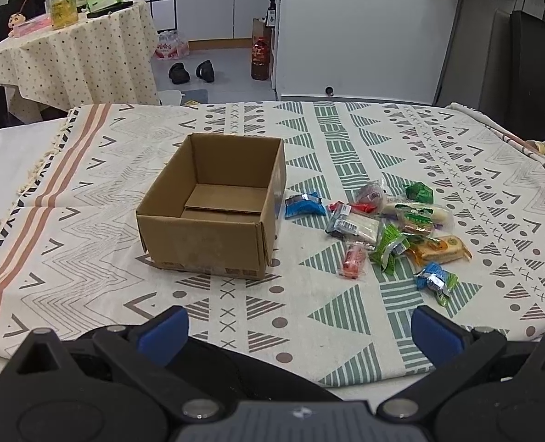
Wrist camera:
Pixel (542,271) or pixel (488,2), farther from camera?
pixel (488,2)
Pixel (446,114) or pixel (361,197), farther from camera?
pixel (446,114)
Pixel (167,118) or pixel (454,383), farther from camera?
pixel (167,118)
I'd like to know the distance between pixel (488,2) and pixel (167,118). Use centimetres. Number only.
156.6
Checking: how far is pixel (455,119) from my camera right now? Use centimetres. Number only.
80.5
